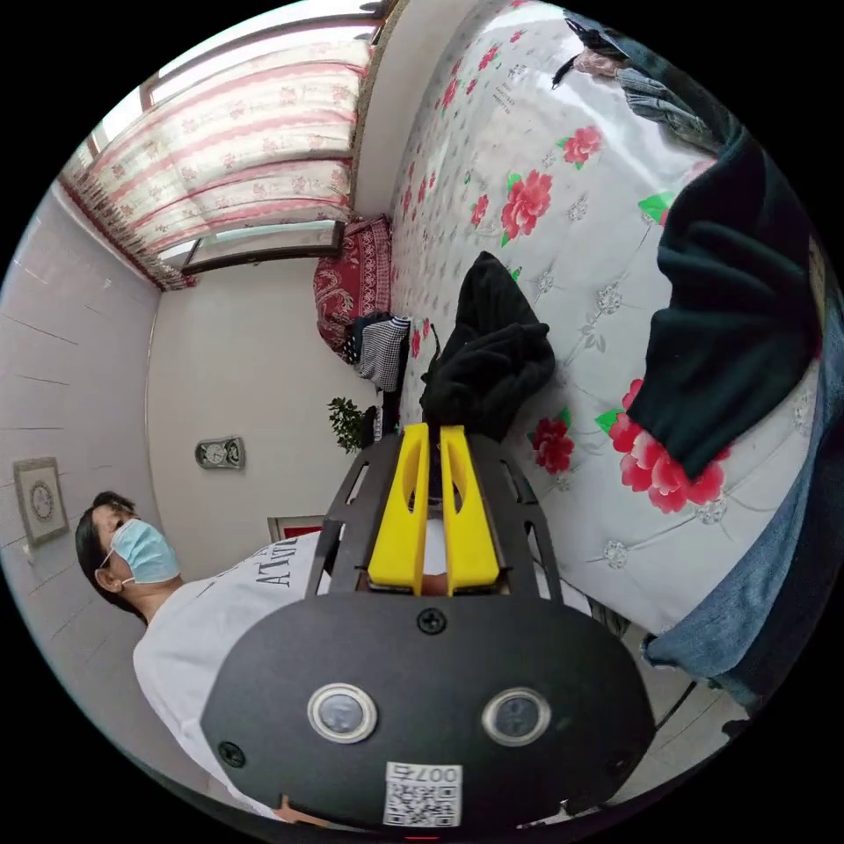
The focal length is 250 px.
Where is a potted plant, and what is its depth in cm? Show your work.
Position in the image: (347, 423)
Opposite edges: (344, 398), (350, 452)
Apparent size = sqrt((350 - 344)^2 + (452 - 398)^2) = 54 px
Actual size ≈ 36.5 cm
Depth = focal length * actual size / apparent size = 250 * 36.5 / 54 = 169.0 cm
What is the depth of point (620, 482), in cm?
18.3
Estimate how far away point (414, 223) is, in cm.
89.1
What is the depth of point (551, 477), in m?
0.28
